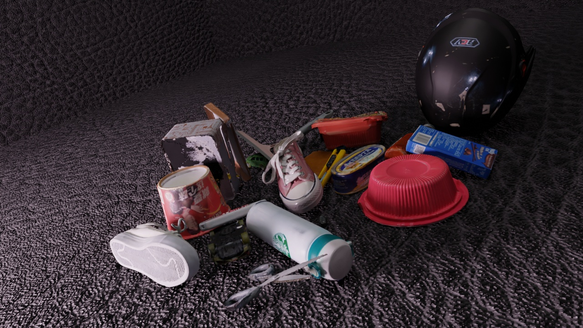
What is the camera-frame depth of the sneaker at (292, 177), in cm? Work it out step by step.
Opposite edges: (280, 141), (305, 212)
Real span parallel to the image plane ≈ 15.8 cm
Apparent span = sqrt((305 - 280)^2 + (212 - 141)^2) = 75 px
Focal length ≈ 420 px
Distance from the camera = focal length * real span / apparent span = 420 * 15.8 / 75 = 88.5 cm
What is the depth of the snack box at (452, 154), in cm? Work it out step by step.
Opposite edges: (410, 137), (493, 165)
Real span parallel to the image plane ≈ 17.1 cm
Apparent span = sqrt((493 - 410)^2 + (165 - 137)^2) = 88 px
Distance from the camera = focal length * real span / apparent span = 420 * 17.1 / 88 = 81.6 cm
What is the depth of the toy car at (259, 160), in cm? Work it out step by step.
Opposite edges: (245, 158), (268, 162)
Real span parallel to the image plane ≈ 5.9 cm
Apparent span = sqrt((268 - 245)^2 + (162 - 158)^2) = 23 px
Distance from the camera = focal length * real span / apparent span = 420 * 5.9 / 23 = 107.7 cm
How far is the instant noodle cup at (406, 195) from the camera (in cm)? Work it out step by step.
Opposite edges: (357, 203), (464, 184)
Real span parallel to the image plane ≈ 19.4 cm
Apparent span = sqrt((464 - 357)^2 + (203 - 184)^2) = 109 px
Distance from the camera = focal length * real span / apparent span = 420 * 19.4 / 109 = 74.8 cm
